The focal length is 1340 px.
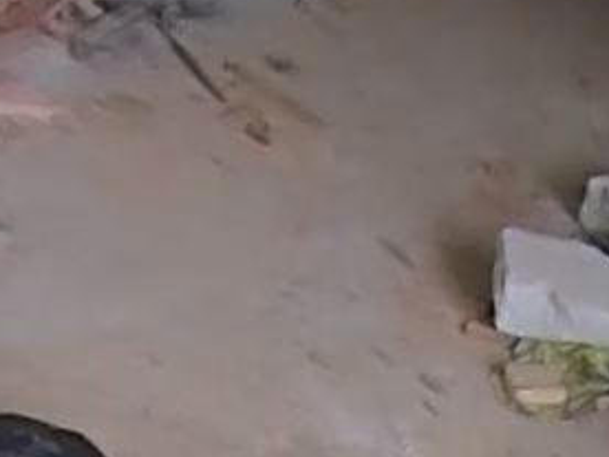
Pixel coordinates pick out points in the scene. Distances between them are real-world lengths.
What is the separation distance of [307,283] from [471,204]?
317 millimetres

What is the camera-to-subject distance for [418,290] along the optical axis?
4.912ft

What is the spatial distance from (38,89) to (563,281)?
859mm

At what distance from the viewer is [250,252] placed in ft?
5.185

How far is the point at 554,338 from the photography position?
1340 mm

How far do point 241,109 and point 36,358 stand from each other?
62.8 cm

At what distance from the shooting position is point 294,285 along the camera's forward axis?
1.508 meters

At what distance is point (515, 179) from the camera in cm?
174.1

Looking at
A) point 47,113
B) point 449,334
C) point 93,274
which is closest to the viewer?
point 449,334

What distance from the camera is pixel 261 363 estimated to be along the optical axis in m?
1.376

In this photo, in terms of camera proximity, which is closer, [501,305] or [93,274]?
[501,305]

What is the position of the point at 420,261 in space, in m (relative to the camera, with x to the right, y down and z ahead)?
(0.133, 0.038, 1.534)

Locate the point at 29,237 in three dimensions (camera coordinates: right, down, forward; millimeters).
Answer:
(-326, 11, 1632)

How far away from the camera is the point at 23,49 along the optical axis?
1.936m

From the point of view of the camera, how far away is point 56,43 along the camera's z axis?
2.023m

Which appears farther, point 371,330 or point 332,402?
point 371,330

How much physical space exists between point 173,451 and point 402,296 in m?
0.359

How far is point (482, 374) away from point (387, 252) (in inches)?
11.43

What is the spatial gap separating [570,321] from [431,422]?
0.639 ft

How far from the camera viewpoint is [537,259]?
53.75 inches

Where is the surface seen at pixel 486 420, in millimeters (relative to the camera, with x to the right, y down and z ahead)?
(168, 178, 1231)

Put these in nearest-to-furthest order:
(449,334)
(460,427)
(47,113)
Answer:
(460,427) → (449,334) → (47,113)

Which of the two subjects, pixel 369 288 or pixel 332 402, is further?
pixel 369 288
